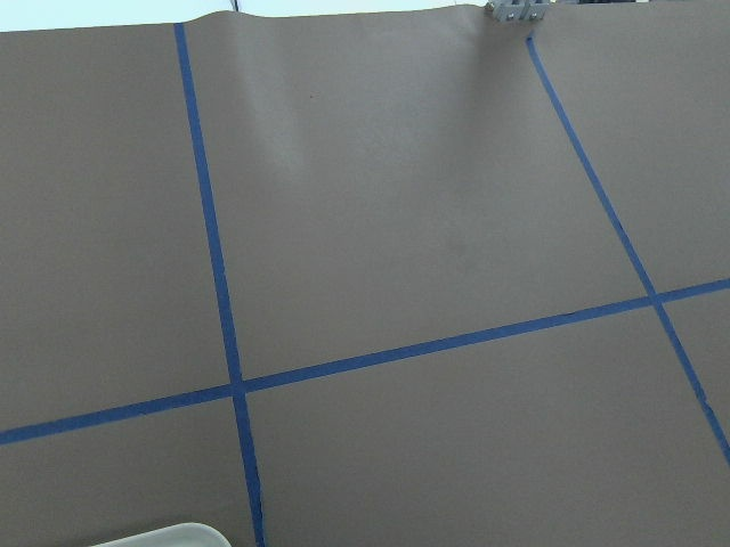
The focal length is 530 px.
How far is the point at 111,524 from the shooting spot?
0.367 meters

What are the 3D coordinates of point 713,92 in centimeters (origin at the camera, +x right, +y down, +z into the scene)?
(43.4, -23.0, 65.9)

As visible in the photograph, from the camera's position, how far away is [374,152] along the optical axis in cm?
53.5

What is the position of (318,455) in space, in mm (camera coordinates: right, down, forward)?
(-36, 138, 408)

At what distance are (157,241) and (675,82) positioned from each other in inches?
24.92

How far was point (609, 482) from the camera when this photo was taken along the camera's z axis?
1.428 feet

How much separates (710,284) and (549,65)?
304 mm

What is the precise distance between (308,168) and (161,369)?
0.229 meters

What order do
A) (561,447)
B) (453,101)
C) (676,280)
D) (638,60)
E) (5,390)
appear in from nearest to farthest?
(5,390), (561,447), (676,280), (453,101), (638,60)

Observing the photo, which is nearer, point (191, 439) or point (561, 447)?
point (191, 439)

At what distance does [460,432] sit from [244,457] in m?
0.172

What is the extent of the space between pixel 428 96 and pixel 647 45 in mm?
324

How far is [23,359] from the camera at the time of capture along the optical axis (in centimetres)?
40.2

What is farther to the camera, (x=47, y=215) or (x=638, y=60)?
(x=638, y=60)

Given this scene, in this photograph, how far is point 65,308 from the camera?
42.2cm

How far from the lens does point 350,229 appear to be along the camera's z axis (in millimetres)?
494

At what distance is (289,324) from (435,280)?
0.456 ft

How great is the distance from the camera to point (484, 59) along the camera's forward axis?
61.4 centimetres

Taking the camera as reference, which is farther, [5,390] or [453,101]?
[453,101]

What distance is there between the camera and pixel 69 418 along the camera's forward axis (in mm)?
390

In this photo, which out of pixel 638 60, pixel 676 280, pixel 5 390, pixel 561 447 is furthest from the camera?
pixel 638 60

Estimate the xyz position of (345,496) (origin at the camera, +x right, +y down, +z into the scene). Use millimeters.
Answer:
(-15, 165, 399)

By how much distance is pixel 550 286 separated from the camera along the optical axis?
0.504 metres
